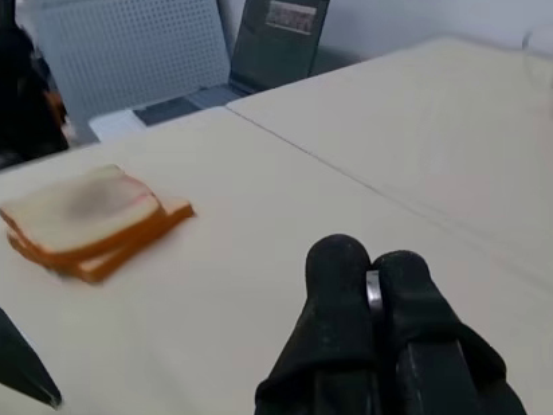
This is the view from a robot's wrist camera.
Depth estimate for the point at column 75, row 190, please. -> 19.3 inches.
What's the distance to the point at column 259, row 134 from the camera position? -> 24.1 inches.
Report the depth value at the point at column 152, row 254. -> 16.3 inches.
How far away from the viewer does the point at column 65, row 277 sit? -> 15.9 inches.
Tell me: the point at column 514, row 329 or the point at column 160, row 194, which is nearer the camera? -> The point at column 514, row 329.
The point at column 267, row 143 is less than 10 inches from camera, true? -> No.
how far is the point at column 259, row 134 from the point at column 267, row 143 in real life -> 1.2 inches.
